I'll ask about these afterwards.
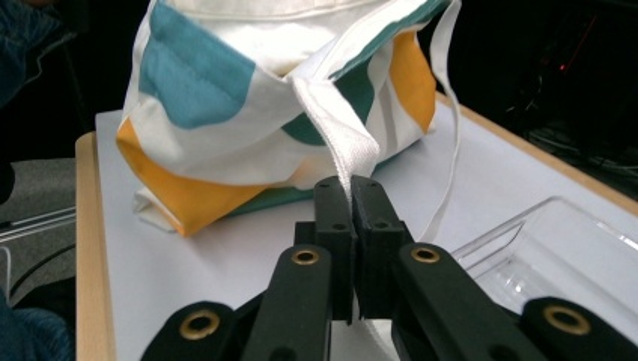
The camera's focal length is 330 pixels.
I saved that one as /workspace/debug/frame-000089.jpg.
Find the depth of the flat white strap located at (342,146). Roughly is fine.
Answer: 12 cm
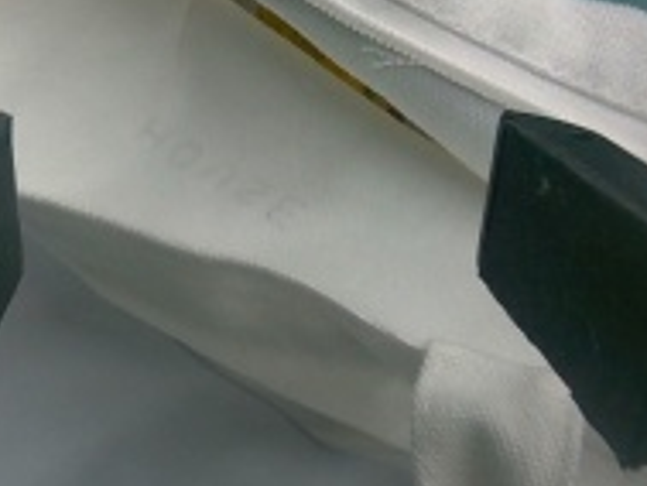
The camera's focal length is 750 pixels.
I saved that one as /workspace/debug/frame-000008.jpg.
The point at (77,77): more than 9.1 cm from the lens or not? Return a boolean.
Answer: True
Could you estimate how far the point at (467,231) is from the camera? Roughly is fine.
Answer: 19 cm
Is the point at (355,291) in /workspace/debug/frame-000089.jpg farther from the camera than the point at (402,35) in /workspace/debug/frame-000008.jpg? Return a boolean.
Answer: False
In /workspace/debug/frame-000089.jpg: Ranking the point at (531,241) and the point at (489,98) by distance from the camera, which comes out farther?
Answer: The point at (489,98)
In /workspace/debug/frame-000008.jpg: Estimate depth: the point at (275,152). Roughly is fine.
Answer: 19 cm
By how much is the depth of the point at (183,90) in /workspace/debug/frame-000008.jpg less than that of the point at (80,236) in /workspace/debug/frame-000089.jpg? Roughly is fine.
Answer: 12 cm
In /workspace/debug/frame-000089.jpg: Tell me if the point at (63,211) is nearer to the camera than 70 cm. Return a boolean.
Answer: False
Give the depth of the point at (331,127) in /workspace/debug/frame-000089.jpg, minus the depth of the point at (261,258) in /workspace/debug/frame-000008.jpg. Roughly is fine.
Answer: -6 cm
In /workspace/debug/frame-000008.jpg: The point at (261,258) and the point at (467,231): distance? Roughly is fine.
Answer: 5 cm
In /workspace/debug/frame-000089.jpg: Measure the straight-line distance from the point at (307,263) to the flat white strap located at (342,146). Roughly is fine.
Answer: 6 cm
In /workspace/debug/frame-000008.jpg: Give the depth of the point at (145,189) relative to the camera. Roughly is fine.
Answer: 19 cm
